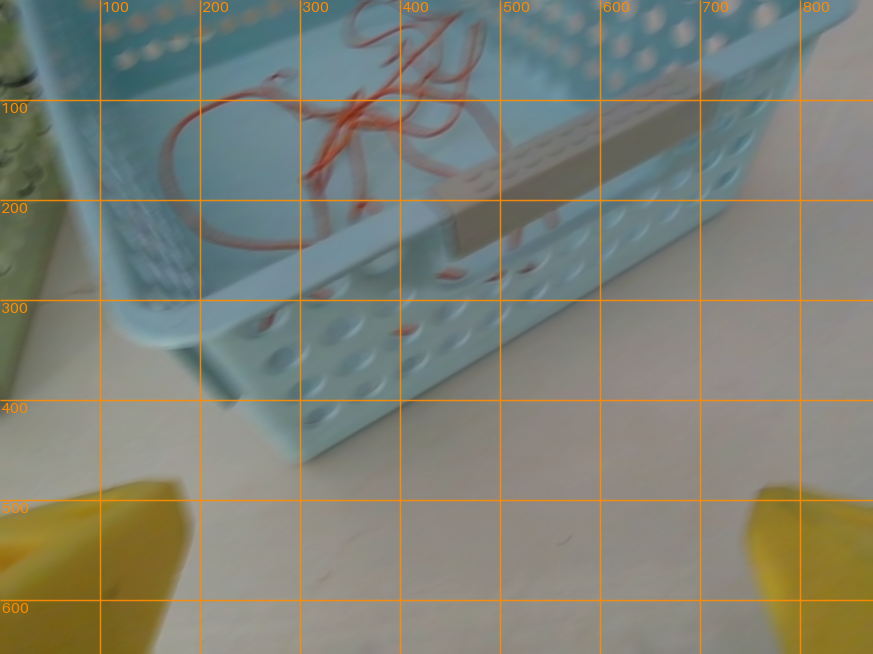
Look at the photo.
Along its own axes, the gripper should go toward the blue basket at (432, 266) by 0.008 metres to the left and 0.021 metres up.
